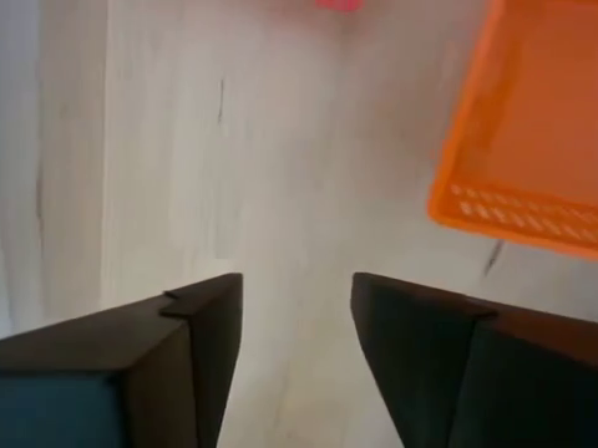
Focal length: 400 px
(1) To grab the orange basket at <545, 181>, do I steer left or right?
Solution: right
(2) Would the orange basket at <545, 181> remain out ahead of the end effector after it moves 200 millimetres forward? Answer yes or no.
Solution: no
